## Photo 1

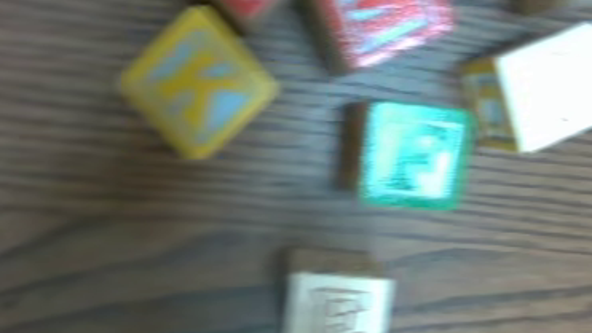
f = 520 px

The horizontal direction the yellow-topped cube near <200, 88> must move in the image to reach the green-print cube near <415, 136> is right.
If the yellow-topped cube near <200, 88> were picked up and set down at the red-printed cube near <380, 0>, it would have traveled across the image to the right.
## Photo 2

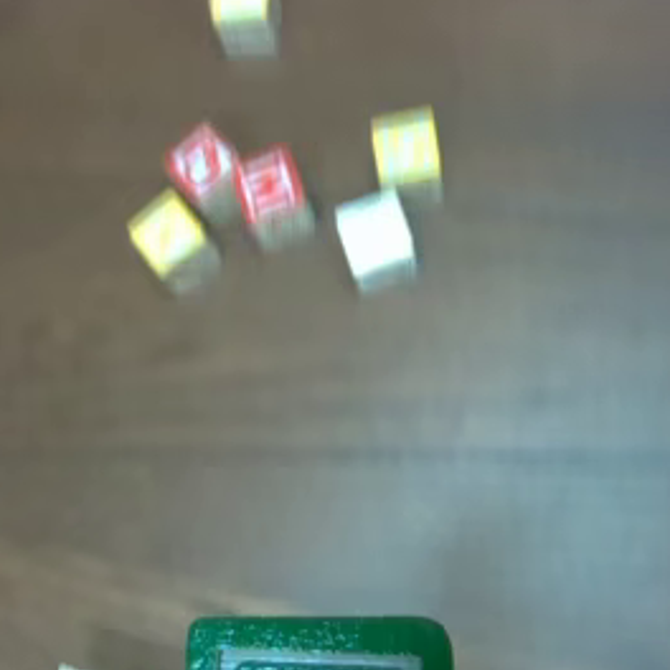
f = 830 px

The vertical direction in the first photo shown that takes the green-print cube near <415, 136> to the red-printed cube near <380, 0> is up.
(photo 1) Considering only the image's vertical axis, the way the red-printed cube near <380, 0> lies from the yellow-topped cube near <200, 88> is up.
